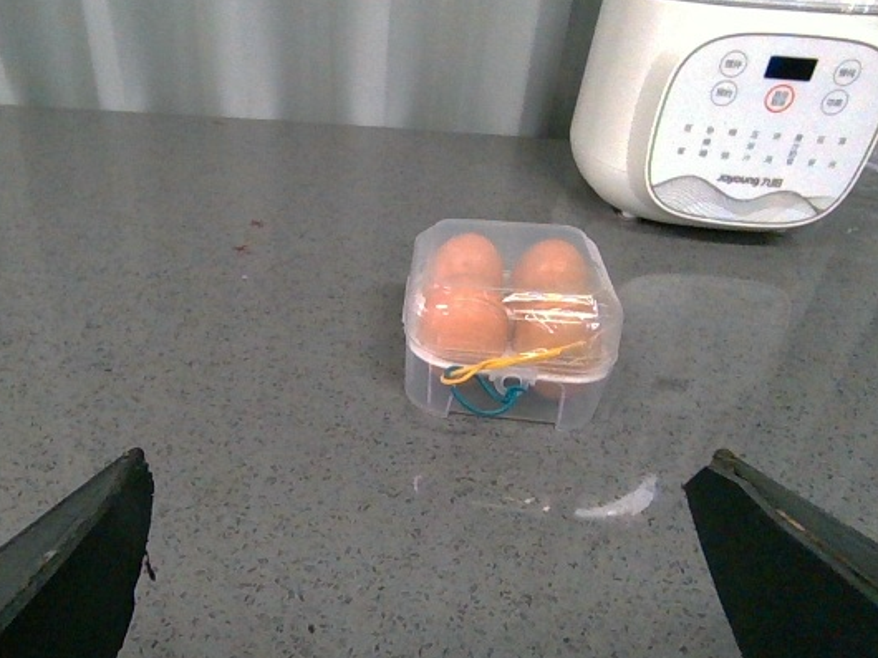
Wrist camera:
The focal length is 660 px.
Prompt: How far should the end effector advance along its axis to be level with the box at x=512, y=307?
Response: 19.1 cm

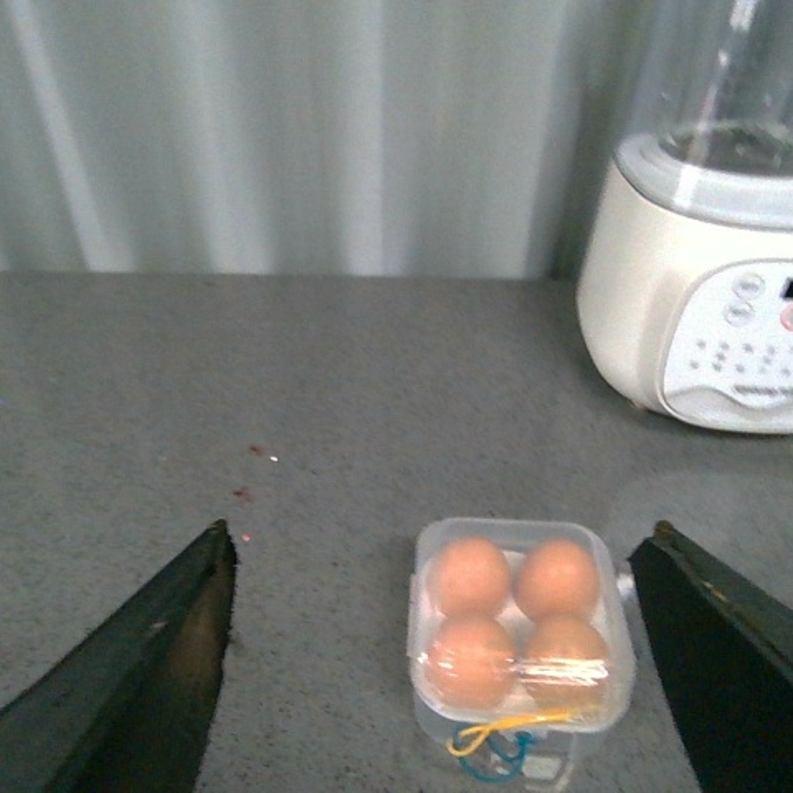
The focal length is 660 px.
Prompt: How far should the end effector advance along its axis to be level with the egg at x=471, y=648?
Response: 12.3 cm

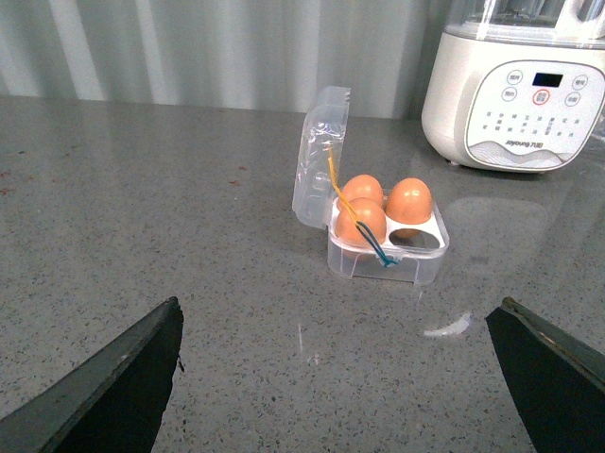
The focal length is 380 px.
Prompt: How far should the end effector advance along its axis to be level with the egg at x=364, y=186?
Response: 24.3 cm

